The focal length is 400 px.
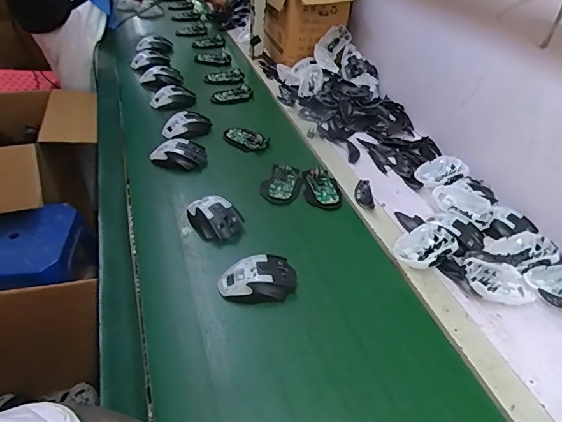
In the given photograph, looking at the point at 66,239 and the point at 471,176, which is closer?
the point at 471,176

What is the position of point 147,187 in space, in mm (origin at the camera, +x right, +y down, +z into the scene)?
(-270, -48, 818)

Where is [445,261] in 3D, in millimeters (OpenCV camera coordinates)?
(279, 86, 684)

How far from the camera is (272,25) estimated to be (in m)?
1.25

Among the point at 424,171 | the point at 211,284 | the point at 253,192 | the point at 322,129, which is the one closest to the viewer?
the point at 211,284

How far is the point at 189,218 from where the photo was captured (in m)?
0.72

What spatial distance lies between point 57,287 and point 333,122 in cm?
72.0

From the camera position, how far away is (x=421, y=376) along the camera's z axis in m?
0.53

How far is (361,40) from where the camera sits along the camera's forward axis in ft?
3.99

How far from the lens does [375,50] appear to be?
1.19m

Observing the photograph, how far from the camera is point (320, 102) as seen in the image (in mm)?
1095

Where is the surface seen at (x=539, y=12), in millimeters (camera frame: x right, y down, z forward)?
(432, -332, 676)

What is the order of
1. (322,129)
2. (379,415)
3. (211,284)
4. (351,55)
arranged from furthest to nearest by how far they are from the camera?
1. (351,55)
2. (322,129)
3. (211,284)
4. (379,415)

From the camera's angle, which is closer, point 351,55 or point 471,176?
point 471,176

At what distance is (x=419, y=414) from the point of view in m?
0.50

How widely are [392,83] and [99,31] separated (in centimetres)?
91.9

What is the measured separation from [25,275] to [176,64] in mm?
738

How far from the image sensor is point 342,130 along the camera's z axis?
3.299 feet

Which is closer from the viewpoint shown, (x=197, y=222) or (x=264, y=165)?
(x=197, y=222)

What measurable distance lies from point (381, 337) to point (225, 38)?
48.26 inches

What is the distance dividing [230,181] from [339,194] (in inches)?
8.55

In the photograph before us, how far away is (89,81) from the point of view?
135.6 cm

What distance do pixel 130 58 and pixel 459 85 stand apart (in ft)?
3.10
